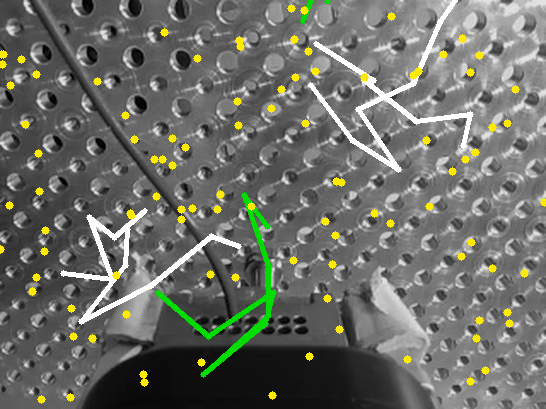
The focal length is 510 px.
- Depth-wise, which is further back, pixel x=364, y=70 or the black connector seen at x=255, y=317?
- pixel x=364, y=70
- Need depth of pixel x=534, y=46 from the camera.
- 21.9 centimetres
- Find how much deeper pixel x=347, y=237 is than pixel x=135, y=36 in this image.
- 4.0 centimetres
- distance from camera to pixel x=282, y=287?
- 26.6 centimetres
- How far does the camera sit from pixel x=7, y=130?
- 23.3 centimetres
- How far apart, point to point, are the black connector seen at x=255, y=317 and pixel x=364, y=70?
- 14.8 centimetres
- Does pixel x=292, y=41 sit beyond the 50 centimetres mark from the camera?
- no
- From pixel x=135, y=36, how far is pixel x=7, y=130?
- 7.5 centimetres
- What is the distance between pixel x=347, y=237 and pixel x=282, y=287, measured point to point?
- 4.2 centimetres
